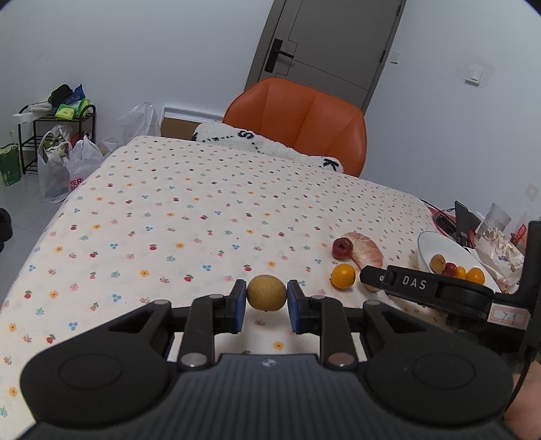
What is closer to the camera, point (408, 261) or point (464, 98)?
point (408, 261)

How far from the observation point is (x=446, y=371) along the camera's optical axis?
0.045 meters

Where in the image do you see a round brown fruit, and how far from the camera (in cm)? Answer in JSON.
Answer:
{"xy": [266, 293], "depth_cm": 14.5}

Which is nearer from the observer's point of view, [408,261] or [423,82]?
[408,261]

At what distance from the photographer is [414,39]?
1091mm

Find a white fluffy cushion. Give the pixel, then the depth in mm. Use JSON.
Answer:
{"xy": [271, 144], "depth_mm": 739}

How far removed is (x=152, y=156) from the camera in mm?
352

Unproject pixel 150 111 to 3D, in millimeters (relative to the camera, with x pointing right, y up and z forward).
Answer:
(-688, 670, 1246)

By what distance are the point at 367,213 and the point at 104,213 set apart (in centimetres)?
39.4

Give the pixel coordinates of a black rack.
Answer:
[35,135]

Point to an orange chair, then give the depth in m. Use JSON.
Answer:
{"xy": [298, 118], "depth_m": 0.800}

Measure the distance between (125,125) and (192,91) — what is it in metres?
0.487

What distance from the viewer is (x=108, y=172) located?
28.2cm

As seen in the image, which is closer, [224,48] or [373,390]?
[373,390]

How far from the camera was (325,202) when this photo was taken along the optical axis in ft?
1.291

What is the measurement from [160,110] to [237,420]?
174.0cm

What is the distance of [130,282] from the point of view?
0.568 feet

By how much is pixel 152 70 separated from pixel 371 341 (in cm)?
174.6

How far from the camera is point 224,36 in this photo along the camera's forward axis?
1.217 metres

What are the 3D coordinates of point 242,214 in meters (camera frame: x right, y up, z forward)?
(-0.030, 0.014, 0.299)

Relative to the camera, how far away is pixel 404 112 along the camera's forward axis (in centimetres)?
125.8
